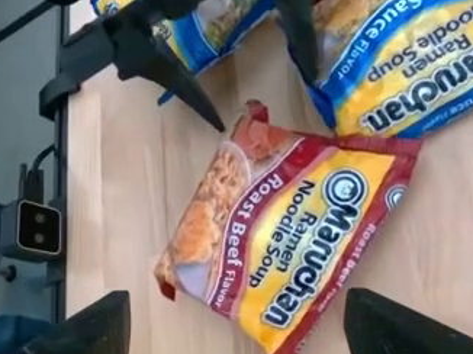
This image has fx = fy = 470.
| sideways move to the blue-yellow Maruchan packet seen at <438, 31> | Right by 124 millimetres. |
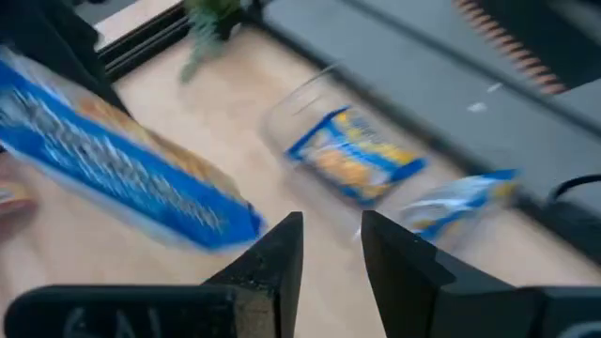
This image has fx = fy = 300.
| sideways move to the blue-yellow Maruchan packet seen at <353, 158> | Right by 56 millimetres. |
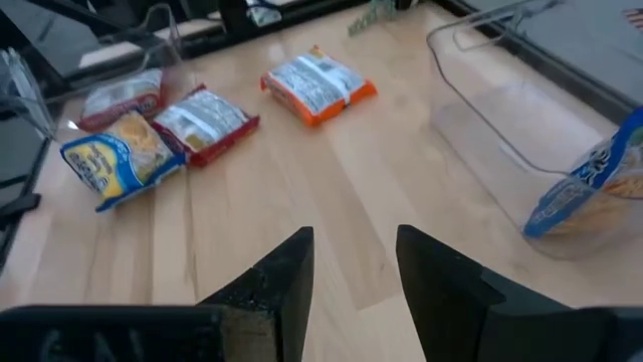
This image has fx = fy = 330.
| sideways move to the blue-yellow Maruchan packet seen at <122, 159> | Left by 260 millimetres. |
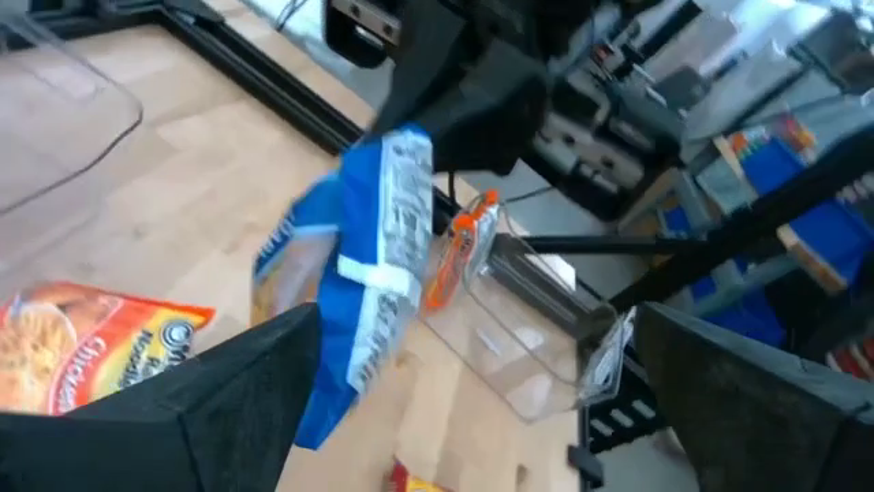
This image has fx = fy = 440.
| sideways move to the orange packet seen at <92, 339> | Left by 232 millimetres. |
